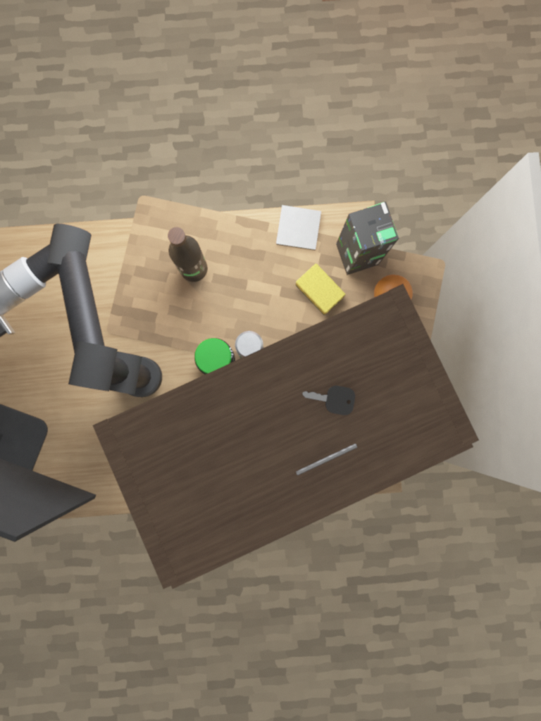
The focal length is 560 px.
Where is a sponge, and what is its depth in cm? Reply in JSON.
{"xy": [320, 289], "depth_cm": 116.1}
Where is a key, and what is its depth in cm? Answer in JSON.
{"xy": [336, 399], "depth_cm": 51.7}
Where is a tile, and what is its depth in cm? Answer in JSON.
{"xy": [298, 227], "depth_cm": 119.2}
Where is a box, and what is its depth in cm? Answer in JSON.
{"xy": [366, 238], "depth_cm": 100.6}
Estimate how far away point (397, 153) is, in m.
2.06
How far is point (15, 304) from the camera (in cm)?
96.9
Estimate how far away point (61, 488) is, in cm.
101.2
